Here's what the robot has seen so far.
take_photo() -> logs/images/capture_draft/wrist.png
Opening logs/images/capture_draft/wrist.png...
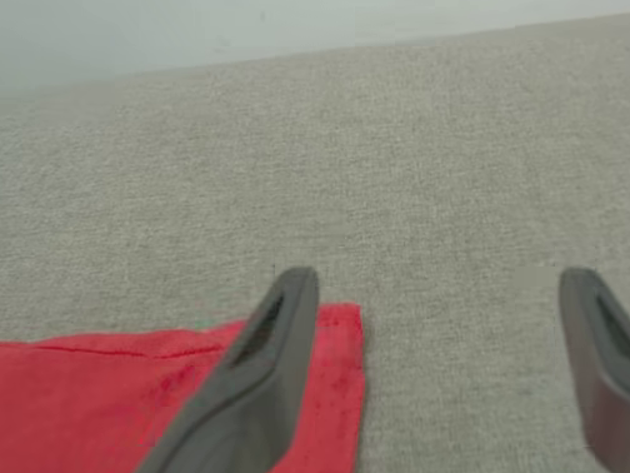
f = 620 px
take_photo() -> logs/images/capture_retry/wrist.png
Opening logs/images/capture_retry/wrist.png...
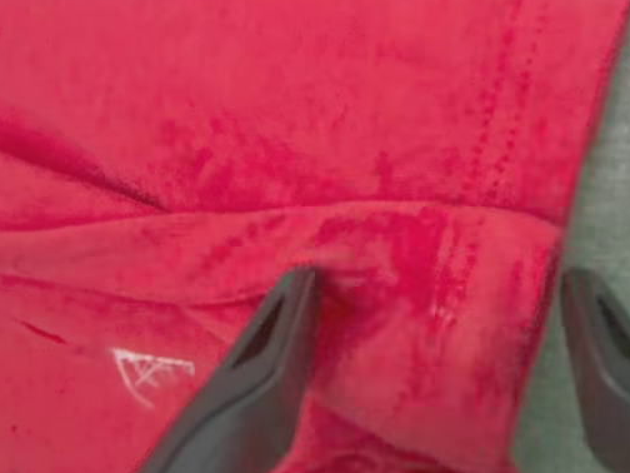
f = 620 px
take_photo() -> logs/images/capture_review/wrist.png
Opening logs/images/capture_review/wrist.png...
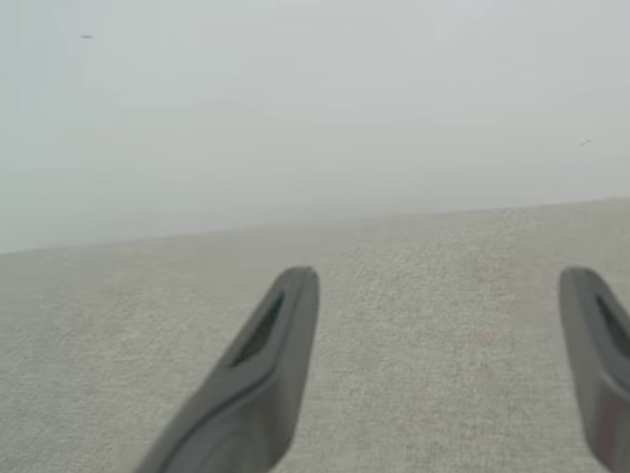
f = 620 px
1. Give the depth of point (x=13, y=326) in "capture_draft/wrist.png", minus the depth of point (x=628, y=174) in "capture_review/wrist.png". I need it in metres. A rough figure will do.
-0.31 metres.
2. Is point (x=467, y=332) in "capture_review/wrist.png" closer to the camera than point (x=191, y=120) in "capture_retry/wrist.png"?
No.
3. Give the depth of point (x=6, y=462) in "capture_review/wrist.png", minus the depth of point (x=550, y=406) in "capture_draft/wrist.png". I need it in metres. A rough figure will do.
0.19 metres.
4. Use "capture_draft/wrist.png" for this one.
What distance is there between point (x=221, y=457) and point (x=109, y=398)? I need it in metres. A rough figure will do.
0.14 metres.
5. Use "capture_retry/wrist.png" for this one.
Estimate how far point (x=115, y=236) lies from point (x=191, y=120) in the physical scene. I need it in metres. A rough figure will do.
0.03 metres.
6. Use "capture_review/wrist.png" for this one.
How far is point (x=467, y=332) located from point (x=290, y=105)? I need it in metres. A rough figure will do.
0.39 metres.
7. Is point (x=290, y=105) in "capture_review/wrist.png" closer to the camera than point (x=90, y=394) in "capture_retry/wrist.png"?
No.
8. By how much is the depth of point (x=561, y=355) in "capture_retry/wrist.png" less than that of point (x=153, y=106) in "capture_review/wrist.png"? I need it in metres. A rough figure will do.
0.60 metres.
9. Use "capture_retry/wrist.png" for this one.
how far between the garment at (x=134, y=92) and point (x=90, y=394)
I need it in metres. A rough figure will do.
0.07 metres.
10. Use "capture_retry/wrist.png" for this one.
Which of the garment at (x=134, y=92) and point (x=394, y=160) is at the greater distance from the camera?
The garment at (x=134, y=92).
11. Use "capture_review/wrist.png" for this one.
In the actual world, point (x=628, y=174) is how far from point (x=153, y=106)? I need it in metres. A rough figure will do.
0.51 metres.
